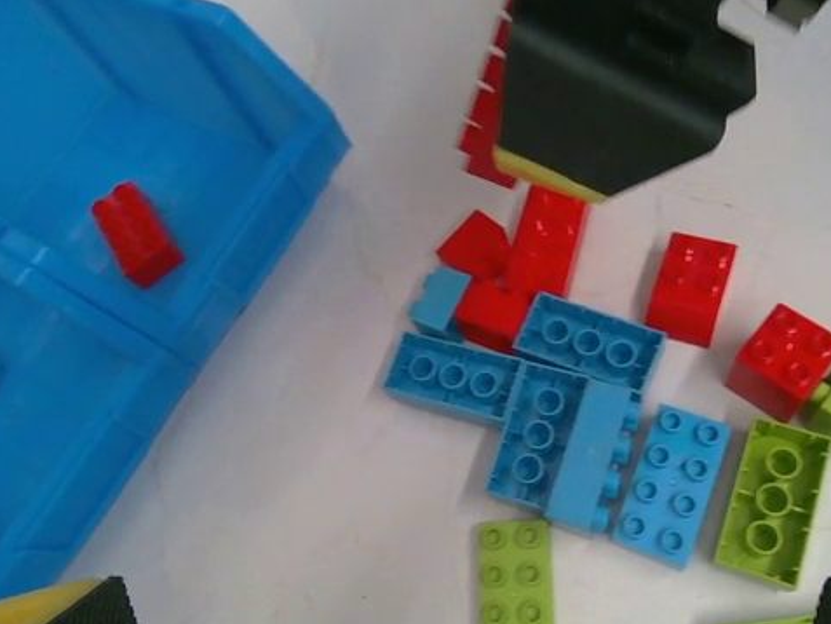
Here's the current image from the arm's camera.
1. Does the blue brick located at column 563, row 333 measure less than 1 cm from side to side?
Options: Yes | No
No
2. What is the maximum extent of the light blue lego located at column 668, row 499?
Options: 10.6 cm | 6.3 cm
6.3 cm
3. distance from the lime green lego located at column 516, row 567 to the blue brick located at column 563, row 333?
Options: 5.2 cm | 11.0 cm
11.0 cm
